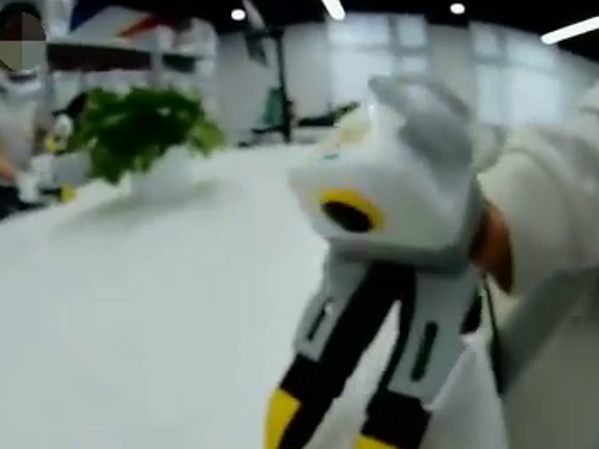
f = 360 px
closer one? the point at (254, 72) / the point at (188, 55)
=> The point at (188, 55).
State how much farther from the camera the point at (208, 28) is than the point at (89, 296). Give it in metres. No need to be exact.
=> 3.7 metres.
From the camera's point of view, which is nearer: the point at (198, 45) or the point at (135, 354)?
=> The point at (135, 354).
how far away is the point at (188, 55) from the point at (89, 296)
Give it in metres. No need to be exact.
=> 3.9 metres.
